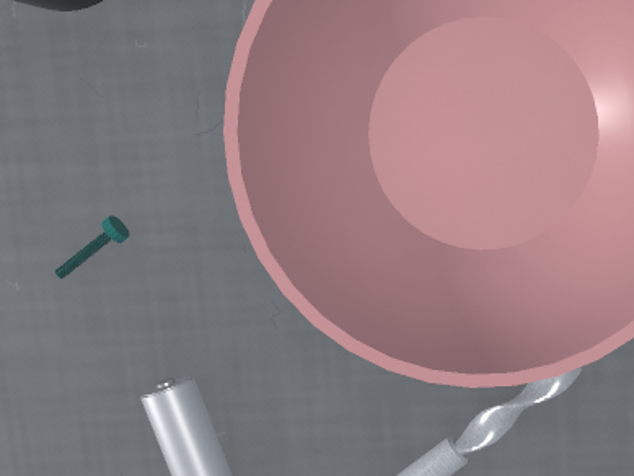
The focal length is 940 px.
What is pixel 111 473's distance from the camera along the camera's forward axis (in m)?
0.265

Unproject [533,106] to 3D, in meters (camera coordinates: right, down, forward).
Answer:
(0.053, -0.032, 0.227)

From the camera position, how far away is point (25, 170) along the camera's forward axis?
0.260m

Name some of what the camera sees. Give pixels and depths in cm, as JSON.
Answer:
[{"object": "bolt", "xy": [110, 233], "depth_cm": 24.9}, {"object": "bowl", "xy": [483, 131], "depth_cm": 23.0}, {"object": "battery", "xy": [201, 471], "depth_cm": 24.5}]

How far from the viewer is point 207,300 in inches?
10.00

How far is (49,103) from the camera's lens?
0.840 ft

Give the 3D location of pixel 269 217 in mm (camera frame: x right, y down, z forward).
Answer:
(-10, -4, 212)

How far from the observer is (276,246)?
210 millimetres

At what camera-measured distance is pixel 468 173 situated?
0.232 m

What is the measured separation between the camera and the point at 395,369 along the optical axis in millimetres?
204

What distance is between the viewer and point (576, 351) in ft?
0.647
